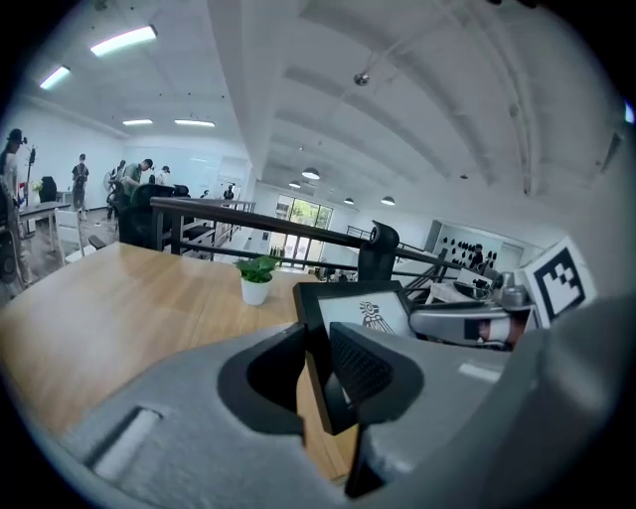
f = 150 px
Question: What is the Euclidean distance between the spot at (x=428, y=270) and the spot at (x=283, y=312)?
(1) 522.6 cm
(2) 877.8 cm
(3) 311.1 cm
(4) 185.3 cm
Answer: (1)

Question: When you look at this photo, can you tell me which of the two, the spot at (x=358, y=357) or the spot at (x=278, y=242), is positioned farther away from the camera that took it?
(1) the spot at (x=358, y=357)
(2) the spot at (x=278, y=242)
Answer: (2)

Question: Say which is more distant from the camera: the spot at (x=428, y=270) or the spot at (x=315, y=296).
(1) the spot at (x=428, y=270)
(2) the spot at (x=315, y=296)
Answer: (1)

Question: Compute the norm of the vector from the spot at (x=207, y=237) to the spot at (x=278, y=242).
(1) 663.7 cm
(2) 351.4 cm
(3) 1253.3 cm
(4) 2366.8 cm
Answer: (1)

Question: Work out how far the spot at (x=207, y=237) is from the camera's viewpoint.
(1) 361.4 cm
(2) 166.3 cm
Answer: (2)

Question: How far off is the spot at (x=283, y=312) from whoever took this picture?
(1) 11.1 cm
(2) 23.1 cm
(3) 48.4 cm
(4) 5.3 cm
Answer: (3)

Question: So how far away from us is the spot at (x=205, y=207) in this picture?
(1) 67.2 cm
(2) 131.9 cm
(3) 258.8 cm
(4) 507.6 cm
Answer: (1)

